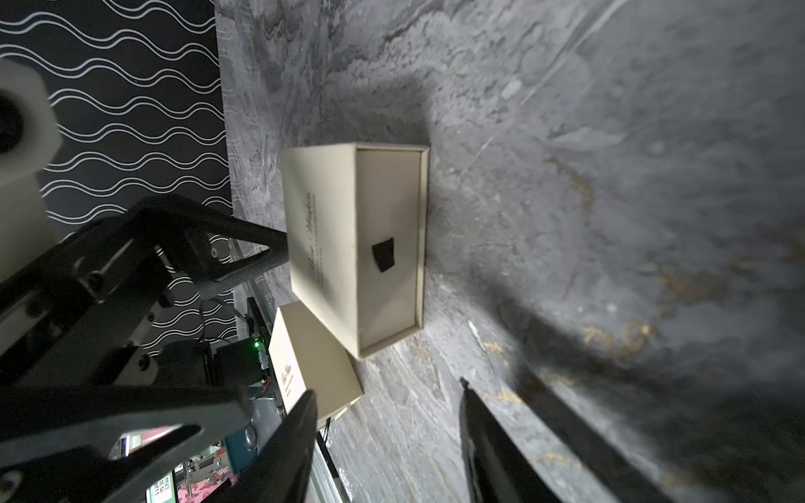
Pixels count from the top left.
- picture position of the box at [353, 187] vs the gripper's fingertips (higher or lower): higher
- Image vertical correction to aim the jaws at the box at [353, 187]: up
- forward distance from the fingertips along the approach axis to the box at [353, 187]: 3 cm
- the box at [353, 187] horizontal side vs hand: left
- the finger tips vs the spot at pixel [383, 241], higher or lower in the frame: lower
